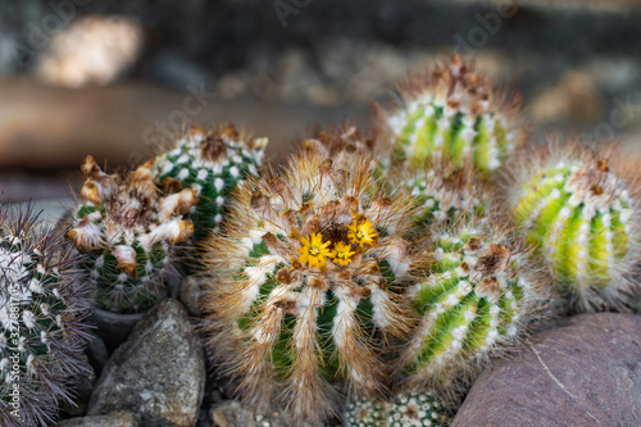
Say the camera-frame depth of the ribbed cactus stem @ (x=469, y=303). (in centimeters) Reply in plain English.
The ribbed cactus stem @ (x=469, y=303) lies at roughly 37.0 cm from the camera.
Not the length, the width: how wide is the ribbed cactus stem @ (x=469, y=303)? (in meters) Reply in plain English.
The estimated width of the ribbed cactus stem @ (x=469, y=303) is 0.045 m.
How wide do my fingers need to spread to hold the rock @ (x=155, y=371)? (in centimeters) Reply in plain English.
From the image, the width of the rock @ (x=155, y=371) is estimated at 4.2 cm.
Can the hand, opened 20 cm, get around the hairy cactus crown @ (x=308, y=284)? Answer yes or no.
yes
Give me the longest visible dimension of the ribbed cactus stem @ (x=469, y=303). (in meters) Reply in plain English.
Along its longest axis, the ribbed cactus stem @ (x=469, y=303) measures 0.071 m.
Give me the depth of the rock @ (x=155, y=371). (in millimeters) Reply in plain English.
In camera coordinates, the rock @ (x=155, y=371) has a depth of 402 mm.
